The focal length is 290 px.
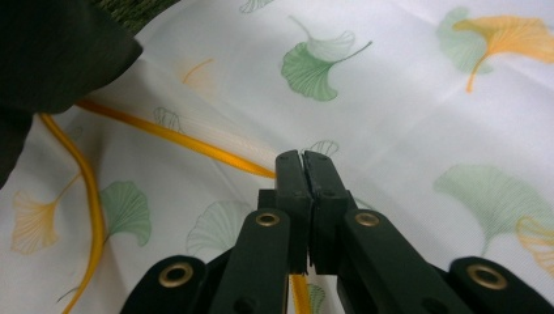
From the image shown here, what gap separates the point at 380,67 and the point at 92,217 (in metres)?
0.207

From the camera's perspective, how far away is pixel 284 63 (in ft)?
0.650

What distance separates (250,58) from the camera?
0.207m

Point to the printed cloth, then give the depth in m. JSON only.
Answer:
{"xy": [404, 98], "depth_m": 0.167}

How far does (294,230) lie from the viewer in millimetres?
82

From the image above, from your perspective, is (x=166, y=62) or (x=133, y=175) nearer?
(x=133, y=175)

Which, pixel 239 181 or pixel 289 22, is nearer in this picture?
pixel 239 181

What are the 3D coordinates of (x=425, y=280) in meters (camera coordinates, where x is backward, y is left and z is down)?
(-0.052, -0.027, 0.023)

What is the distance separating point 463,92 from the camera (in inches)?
6.32

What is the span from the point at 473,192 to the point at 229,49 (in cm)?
18.3

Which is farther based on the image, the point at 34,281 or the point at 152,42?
the point at 152,42

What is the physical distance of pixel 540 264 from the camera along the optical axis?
0.398 feet

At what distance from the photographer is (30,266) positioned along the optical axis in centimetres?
17.6

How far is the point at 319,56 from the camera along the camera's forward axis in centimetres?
19.4

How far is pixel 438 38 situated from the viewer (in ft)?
0.586

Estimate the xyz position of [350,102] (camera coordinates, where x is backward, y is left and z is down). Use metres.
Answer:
(-0.174, -0.046, -0.033)

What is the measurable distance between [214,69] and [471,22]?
172 mm

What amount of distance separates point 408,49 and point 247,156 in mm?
123

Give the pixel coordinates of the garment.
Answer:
[52, 52]
